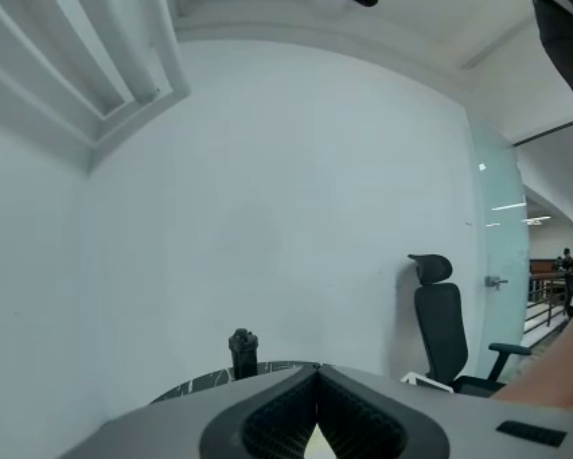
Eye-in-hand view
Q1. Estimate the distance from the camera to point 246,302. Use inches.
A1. Point 246,302 sits 36.3 inches from the camera.

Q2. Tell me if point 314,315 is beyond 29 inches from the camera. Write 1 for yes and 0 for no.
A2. 1

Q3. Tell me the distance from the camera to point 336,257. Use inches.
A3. The depth of point 336,257 is 39.8 inches.

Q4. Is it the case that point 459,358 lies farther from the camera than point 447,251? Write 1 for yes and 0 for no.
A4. 0

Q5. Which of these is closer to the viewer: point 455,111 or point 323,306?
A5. Comparing how far point 455,111 and point 323,306 are from the camera, the nearer is point 323,306.

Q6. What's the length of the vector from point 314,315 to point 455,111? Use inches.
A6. The estimated distance from point 455,111 to point 314,315 is 81.3 inches.

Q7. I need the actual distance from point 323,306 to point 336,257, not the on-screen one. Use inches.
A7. A string stretched from point 323,306 to point 336,257 would measure 10.3 inches.

